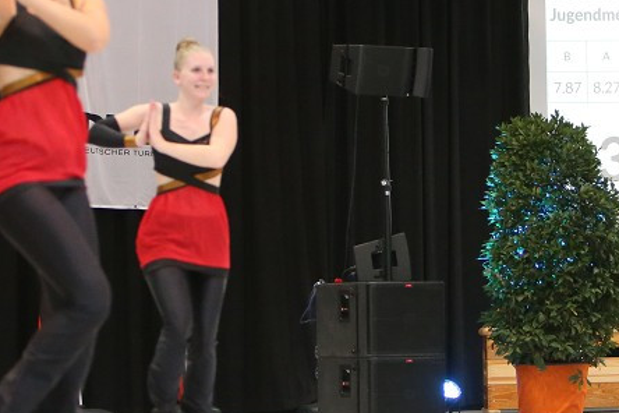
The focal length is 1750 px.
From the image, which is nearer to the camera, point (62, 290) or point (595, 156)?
point (62, 290)

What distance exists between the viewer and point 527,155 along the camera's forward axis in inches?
421

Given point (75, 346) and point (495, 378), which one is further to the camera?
point (495, 378)

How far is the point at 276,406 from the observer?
462 inches

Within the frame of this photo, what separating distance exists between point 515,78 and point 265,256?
2497mm

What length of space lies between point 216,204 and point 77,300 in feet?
7.06

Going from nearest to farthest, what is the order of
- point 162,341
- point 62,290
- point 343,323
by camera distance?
point 62,290
point 162,341
point 343,323

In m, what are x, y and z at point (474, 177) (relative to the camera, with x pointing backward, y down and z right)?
(-12.69, -0.21, 1.20)

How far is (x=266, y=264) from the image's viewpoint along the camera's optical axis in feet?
38.4

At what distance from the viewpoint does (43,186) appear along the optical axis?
395 cm

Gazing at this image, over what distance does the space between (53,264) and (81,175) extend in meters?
0.23

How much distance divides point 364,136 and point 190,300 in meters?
6.31

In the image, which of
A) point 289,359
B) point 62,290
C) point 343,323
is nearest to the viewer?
point 62,290

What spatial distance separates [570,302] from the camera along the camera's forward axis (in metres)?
10.4

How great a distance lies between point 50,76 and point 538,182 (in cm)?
692

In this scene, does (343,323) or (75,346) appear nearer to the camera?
(75,346)

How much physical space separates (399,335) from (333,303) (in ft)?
1.37

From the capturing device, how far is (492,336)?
1078cm

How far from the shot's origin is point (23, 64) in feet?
13.1

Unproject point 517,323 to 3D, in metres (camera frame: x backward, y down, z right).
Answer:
(-10.66, 0.71, 1.27)

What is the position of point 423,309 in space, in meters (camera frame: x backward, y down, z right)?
(-9.99, 0.58, 0.65)

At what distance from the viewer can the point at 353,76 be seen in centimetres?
1020

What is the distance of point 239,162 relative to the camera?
1176 cm
